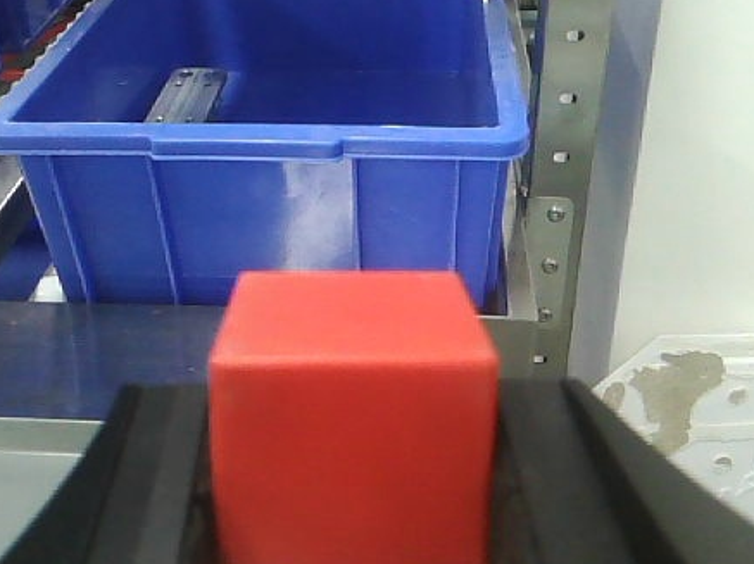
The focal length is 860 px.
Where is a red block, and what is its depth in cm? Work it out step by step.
Position in the image: (354, 380)
Endpoints: (211, 438), (494, 438)
Apparent span = 494 - 211 = 283 px
Real span ≈ 3.4 cm
Depth = focal length · real span / apparent span = 860 · 3.4 / 283 = 10.3 cm
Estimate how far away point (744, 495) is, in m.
0.867
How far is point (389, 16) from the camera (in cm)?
91.8
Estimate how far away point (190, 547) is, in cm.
8.4
